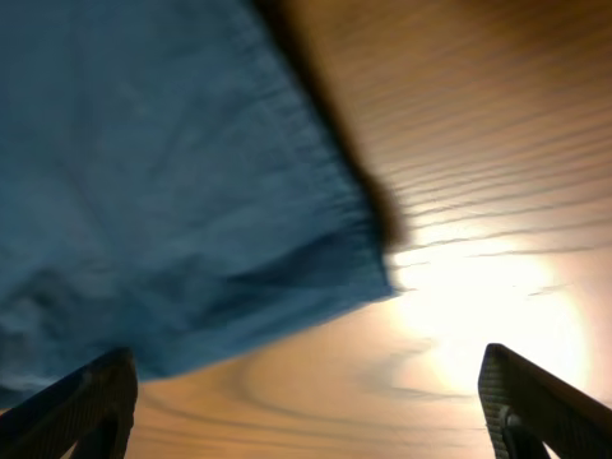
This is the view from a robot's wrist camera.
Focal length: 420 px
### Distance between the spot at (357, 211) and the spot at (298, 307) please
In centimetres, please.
6.6 centimetres

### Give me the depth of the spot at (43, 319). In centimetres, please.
31.2 centimetres

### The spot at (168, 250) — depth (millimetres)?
240 millimetres

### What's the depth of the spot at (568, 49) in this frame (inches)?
5.5 inches

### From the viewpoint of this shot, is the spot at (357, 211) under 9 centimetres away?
no

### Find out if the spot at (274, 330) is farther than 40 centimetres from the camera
no

